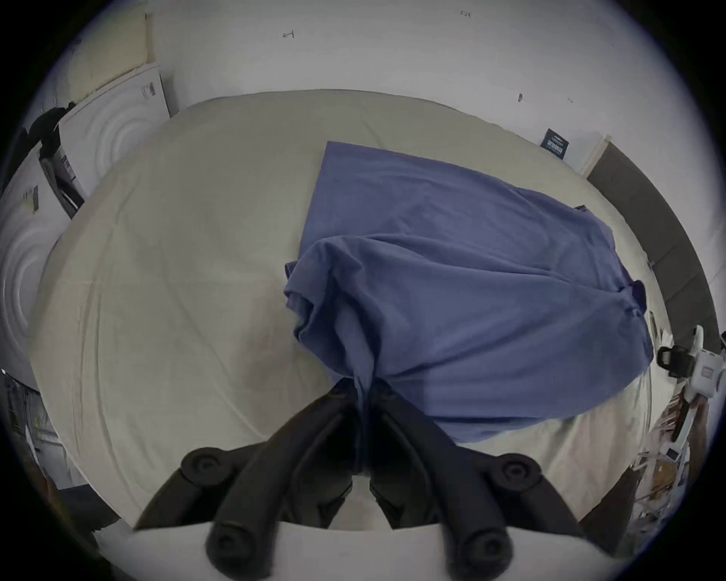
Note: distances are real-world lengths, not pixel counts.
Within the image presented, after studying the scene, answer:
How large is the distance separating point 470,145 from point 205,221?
1.610ft

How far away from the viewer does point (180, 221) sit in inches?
6.69

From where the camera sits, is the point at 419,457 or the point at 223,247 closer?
the point at 419,457

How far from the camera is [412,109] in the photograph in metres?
0.461

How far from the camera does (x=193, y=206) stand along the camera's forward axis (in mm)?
181

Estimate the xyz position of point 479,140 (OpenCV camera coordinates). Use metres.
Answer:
(0.287, -0.375, 0.394)

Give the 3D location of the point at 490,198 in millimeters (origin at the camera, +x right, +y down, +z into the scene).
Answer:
(166, -121, 232)

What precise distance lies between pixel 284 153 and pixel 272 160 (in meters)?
0.024

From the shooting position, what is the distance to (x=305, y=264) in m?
0.156

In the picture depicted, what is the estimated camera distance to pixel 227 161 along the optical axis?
0.228 metres

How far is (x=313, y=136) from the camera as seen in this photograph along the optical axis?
274mm

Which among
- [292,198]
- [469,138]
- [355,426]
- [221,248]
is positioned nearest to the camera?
[355,426]

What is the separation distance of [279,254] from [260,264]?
17 mm

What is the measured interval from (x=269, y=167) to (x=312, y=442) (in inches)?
10.94

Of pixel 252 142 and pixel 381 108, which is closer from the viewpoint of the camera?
pixel 252 142

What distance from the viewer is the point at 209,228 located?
168 millimetres

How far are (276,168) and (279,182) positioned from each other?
0.035m

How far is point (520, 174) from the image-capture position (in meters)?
0.327

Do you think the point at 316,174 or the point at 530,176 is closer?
the point at 316,174

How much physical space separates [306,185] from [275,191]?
3.4 cm

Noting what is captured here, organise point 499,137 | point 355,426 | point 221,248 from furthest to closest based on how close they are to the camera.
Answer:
point 499,137
point 221,248
point 355,426

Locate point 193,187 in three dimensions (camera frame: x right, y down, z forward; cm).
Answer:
(-21.9, -13.4, 19.8)

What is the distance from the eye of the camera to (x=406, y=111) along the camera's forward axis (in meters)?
0.431
